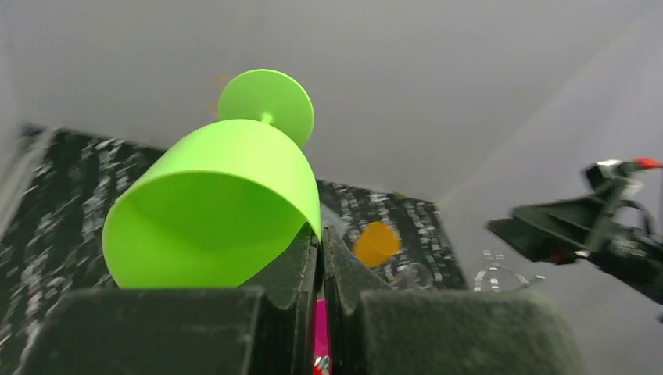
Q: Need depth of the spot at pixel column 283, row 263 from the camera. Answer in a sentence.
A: The range from the camera to the spot at pixel column 283, row 263 is 9.7 centimeters.
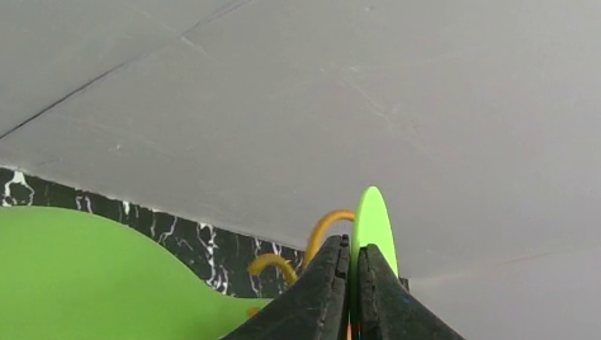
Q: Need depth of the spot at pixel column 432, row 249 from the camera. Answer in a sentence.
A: The range from the camera to the spot at pixel column 432, row 249 is 85.6 centimeters.
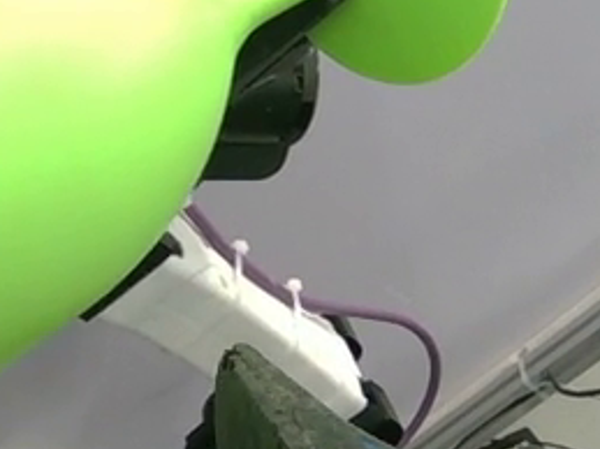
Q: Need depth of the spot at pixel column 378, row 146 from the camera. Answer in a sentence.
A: The range from the camera to the spot at pixel column 378, row 146 is 84.9 centimeters.
